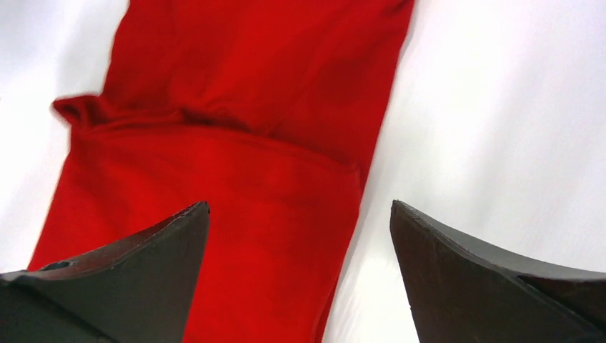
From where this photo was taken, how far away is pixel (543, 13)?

22.4 cm

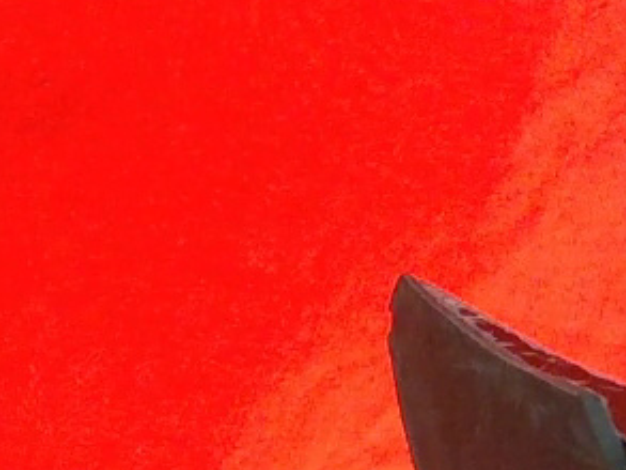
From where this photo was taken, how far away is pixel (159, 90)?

16.8 cm

